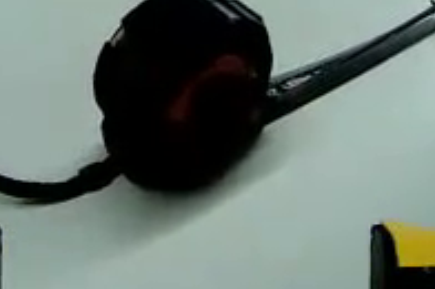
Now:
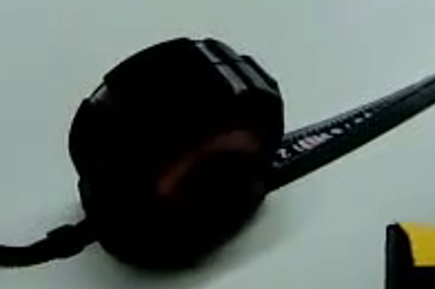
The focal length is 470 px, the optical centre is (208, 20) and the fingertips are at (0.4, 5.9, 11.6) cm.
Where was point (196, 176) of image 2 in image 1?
[201, 99]
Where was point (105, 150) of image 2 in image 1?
[123, 84]
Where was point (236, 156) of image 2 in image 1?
[235, 80]
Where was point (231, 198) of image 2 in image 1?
[233, 122]
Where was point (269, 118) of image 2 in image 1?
[260, 48]
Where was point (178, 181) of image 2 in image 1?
[186, 106]
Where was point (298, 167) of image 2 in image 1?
[288, 102]
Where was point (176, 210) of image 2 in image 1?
[186, 134]
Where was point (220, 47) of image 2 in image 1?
out of view
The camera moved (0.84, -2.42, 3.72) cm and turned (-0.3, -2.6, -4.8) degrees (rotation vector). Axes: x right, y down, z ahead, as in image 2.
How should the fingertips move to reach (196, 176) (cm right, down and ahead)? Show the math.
Same point in image 1: (201, 99)
Lens distortion: too large to triangulate
Estimated depth ~ 16.5 cm
Right of the camera ~ -0.4 cm
Down from the camera ~ 5.7 cm
Offset = (right, down, depth) - fingertips = (-0.4, 5.7, 16.5) - (0.4, 5.9, 11.6) = (-0.8, -0.2, 4.9) cm
Would the fingertips close on that exact spot? no
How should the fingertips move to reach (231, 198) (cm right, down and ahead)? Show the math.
Same point in image 1: (233, 122)
Lens distortion: too large to triangulate
Estimated depth ~ 19.3 cm
Right of the camera ~ 1.0 cm
Down from the camera ~ 7.7 cm
Offset = (right, down, depth) - fingertips = (1.0, 7.7, 19.3) - (0.4, 5.9, 11.6) = (0.6, 1.8, 7.7) cm
Would the fingertips close on that exact spot? no
